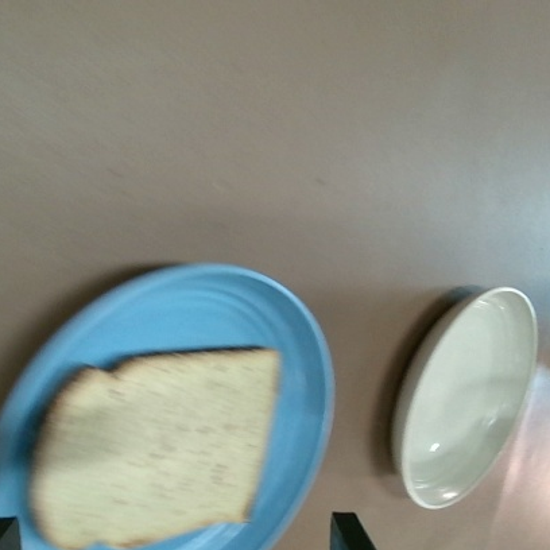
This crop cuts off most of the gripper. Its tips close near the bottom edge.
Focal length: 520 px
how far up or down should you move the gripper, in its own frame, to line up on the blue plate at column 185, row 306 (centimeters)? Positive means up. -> 6.5
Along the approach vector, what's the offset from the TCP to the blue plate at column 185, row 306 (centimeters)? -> 10.5
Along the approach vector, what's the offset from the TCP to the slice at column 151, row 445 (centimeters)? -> 10.1
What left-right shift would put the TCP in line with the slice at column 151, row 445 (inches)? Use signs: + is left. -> 0.8
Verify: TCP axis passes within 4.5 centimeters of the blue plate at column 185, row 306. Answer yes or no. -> no
